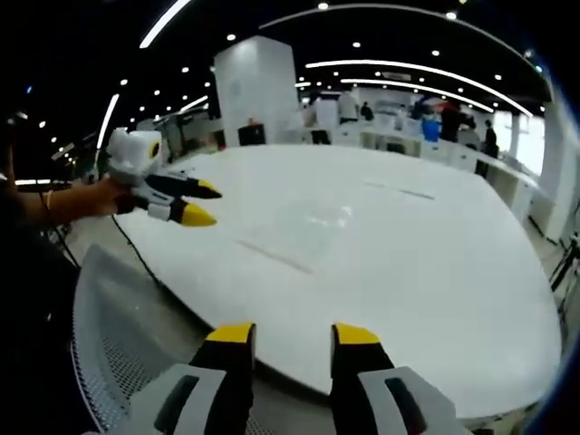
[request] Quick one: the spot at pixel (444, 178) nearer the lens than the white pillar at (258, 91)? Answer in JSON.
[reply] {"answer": true}
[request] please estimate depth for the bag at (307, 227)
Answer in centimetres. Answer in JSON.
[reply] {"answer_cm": 41.1}
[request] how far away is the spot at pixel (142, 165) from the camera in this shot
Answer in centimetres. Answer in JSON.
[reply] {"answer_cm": 18.6}
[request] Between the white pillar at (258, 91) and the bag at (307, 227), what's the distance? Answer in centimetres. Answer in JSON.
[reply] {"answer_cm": 267.4}
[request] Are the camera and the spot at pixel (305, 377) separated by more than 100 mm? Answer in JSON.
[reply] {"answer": true}
